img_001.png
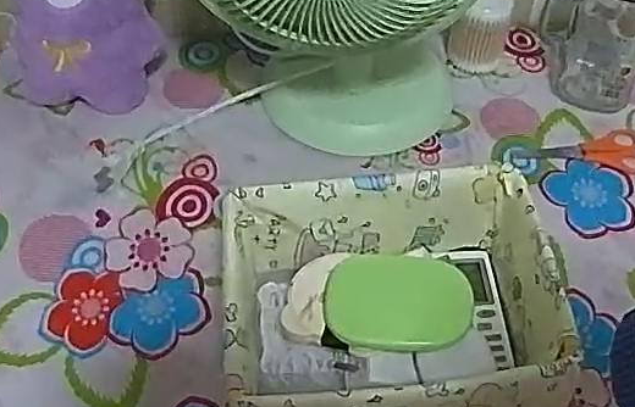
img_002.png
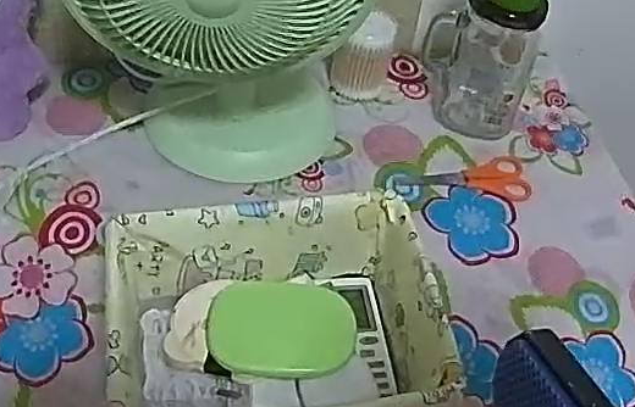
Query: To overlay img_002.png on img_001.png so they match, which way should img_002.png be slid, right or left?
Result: right
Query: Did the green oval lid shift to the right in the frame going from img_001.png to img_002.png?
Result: no
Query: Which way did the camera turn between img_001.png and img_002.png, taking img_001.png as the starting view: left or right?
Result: right
